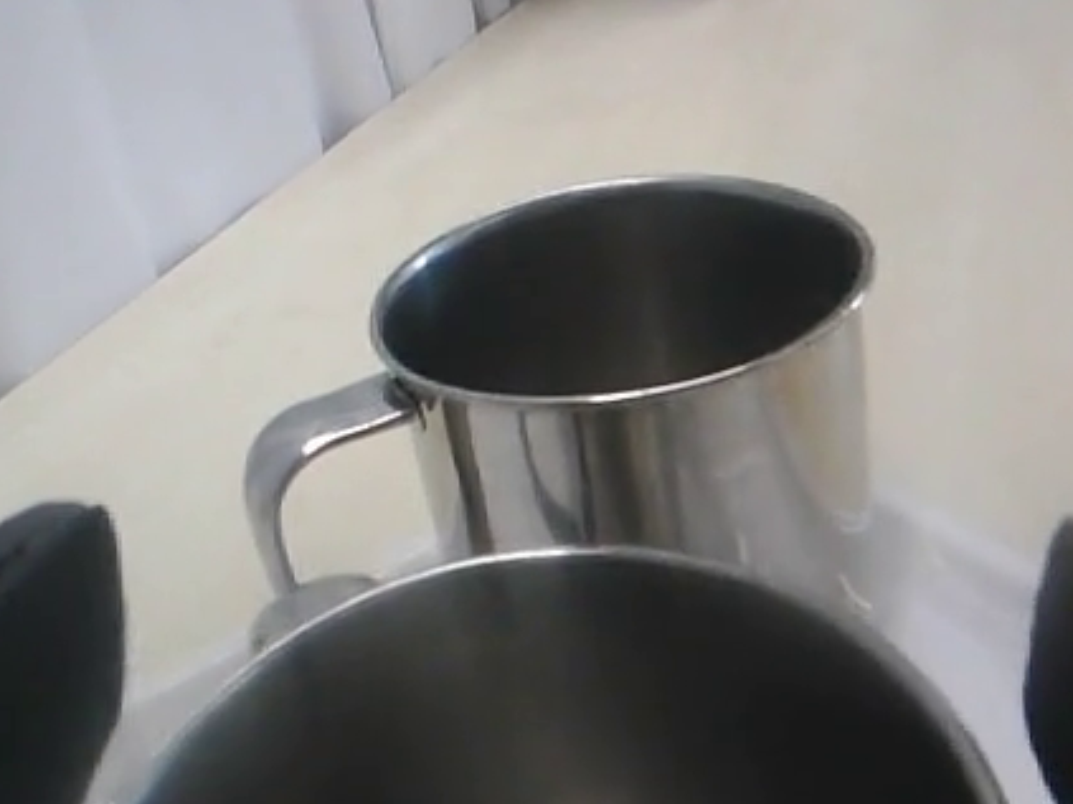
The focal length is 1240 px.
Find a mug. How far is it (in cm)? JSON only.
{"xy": [622, 363], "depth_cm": 24.9}
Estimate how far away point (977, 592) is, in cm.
11.4
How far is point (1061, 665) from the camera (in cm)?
9.9
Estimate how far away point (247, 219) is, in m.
0.50
